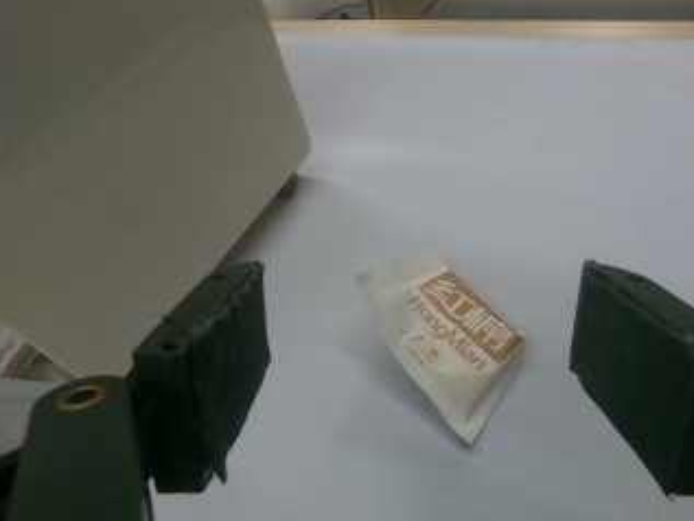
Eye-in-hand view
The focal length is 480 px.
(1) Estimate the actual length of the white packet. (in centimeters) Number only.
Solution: 6.3
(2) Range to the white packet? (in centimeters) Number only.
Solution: 17.2
